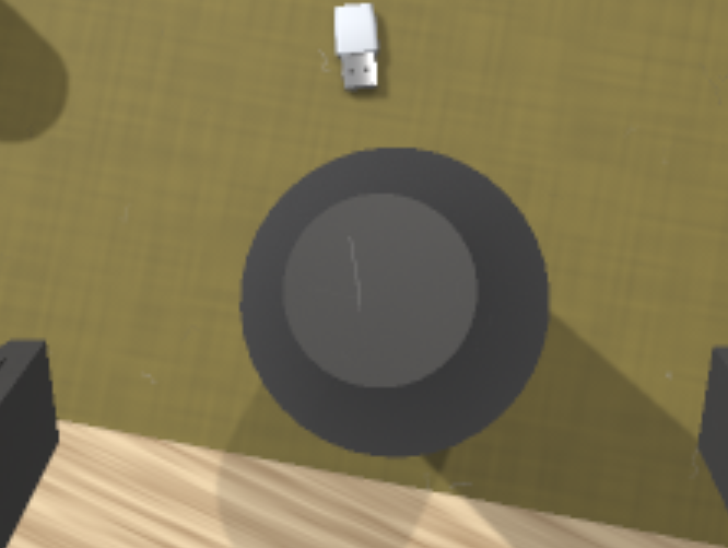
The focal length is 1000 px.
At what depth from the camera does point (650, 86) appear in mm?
355

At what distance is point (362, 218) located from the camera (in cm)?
15.5

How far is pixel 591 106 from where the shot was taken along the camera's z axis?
0.356m

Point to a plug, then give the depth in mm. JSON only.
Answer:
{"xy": [355, 44], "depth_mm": 355}

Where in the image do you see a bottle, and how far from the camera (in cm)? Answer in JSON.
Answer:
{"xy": [395, 303], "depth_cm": 15.4}

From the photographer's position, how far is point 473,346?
18.4 centimetres

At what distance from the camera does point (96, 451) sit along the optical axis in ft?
1.188

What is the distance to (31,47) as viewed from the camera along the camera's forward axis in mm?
371

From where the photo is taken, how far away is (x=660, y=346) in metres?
0.350
